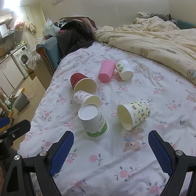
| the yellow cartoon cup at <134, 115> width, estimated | 59 mm |
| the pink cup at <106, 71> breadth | 59 mm |
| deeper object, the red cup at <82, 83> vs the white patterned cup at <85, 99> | the red cup |
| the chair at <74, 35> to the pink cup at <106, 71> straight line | 809 mm |
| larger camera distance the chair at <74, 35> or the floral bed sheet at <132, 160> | the chair |
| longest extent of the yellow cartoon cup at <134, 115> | 89 mm |
